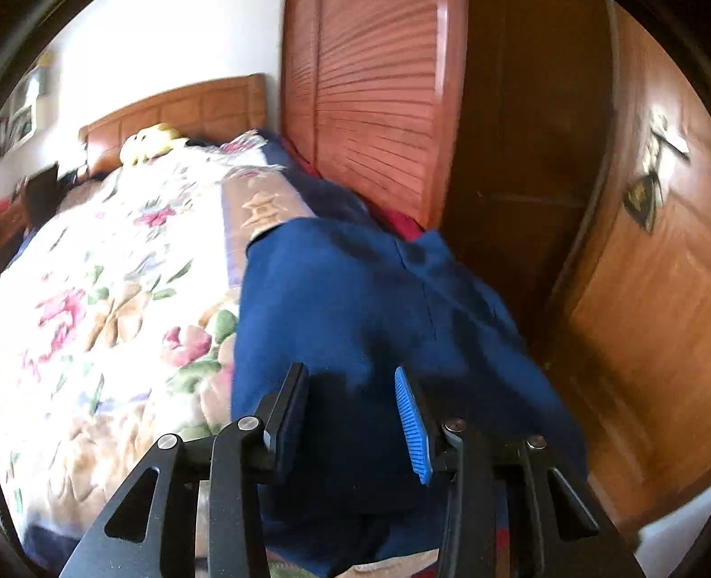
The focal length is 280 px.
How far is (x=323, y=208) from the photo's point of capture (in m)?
0.426

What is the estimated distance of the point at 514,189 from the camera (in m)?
0.388

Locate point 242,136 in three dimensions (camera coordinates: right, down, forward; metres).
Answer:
(-0.580, -0.788, 1.174)

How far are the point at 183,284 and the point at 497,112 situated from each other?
0.484 metres

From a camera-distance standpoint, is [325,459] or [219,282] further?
[219,282]

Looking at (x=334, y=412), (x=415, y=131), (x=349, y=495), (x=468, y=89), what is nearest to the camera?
(x=349, y=495)

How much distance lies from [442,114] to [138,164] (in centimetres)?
146.8

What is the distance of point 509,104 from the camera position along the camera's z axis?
0.926 ft

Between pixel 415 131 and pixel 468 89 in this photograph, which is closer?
pixel 468 89

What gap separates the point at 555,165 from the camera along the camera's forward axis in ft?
1.273

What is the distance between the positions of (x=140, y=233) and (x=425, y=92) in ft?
1.900

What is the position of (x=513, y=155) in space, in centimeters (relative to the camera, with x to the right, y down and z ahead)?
(24.8, -21.1, 34.3)

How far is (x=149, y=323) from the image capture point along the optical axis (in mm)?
260

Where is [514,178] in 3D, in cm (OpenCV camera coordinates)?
(26.2, -18.4, 37.3)

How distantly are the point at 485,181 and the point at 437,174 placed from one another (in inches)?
3.57

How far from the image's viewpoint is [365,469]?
0.091 m

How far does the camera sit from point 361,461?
9.3 cm

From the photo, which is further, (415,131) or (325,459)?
(415,131)

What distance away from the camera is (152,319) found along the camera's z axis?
0.867 feet

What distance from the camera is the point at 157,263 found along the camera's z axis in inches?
14.00

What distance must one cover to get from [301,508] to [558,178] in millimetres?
626

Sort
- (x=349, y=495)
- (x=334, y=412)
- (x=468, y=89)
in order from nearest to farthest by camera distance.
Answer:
(x=349, y=495) < (x=334, y=412) < (x=468, y=89)
